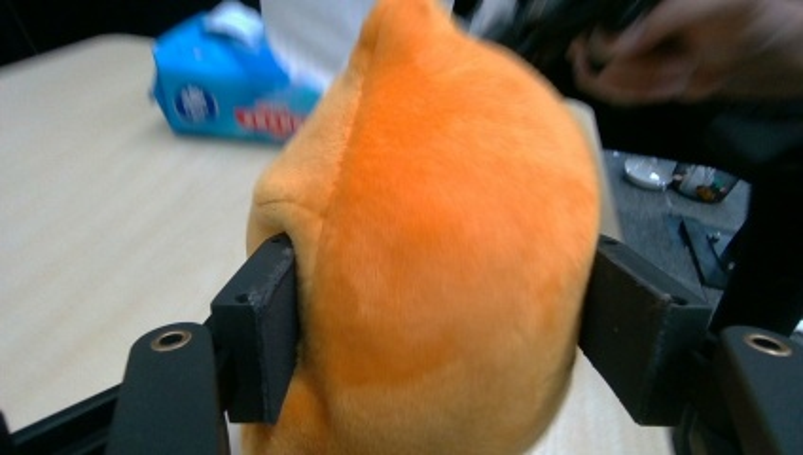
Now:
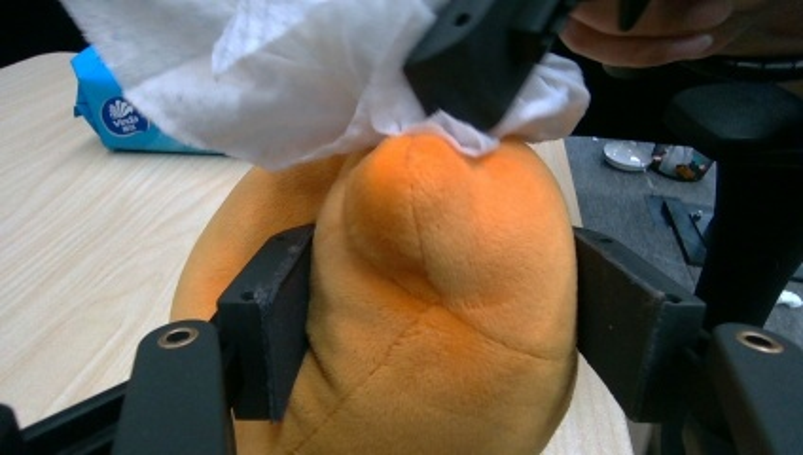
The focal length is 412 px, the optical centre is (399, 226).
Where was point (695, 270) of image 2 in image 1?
[711, 292]
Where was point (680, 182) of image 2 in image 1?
[700, 203]
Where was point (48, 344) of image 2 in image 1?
[137, 305]
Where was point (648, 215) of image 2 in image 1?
[665, 233]
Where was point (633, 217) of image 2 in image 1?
[650, 234]
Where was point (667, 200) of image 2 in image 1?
[685, 220]
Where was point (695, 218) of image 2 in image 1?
[713, 240]
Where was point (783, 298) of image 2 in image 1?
[798, 327]
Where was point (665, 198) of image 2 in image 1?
[684, 218]
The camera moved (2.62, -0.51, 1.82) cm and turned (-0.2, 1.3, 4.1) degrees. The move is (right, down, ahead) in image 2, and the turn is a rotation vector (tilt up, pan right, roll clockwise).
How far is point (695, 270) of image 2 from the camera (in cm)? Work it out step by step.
Match in image 1: (711, 292)
Lens distortion: small
With the camera's turn undone = (711, 292) rotated by (0.2, -1.3, -4.1) degrees = (700, 268)
Shift in x = 700 − 695 = 5 px, too small to triangulate
Depth by eye ≈ 113.9 cm
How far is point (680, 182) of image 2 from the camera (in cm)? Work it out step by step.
Match in image 1: (700, 203)
Lens distortion: small
With the camera's turn undone = (700, 203) rotated by (0.2, -1.3, -4.1) degrees = (684, 181)
Shift in x = 684 − 680 = 4 px, too small to triangulate
Depth by eye ≈ 147.0 cm
